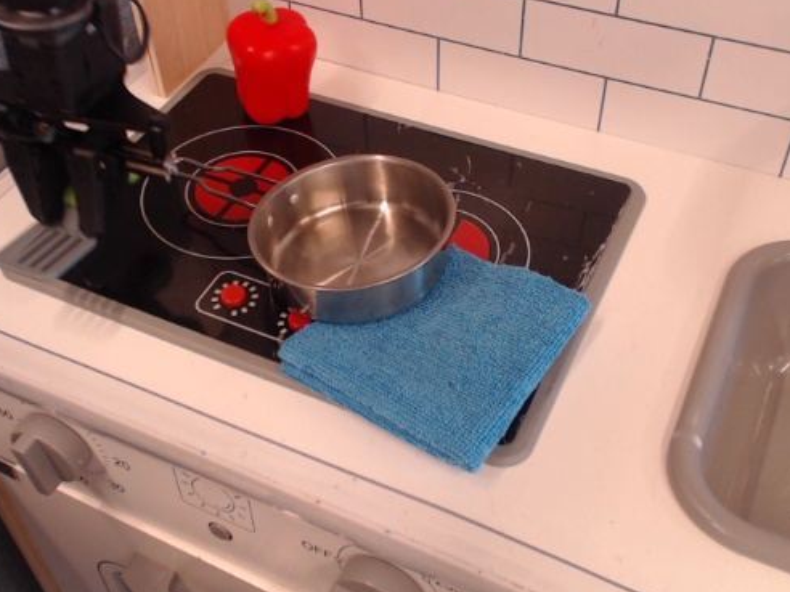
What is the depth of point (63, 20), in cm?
38.6
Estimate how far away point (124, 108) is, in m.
0.42
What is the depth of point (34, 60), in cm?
40.1
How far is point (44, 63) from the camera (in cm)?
40.0
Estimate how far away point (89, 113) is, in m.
0.42
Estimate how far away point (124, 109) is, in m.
0.42
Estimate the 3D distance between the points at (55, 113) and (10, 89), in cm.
3.0
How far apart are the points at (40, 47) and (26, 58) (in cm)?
1.1
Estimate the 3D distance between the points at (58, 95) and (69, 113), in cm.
0.9
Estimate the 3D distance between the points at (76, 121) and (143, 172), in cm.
3.5
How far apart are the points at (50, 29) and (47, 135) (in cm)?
6.4
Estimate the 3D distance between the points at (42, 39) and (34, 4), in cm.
1.5
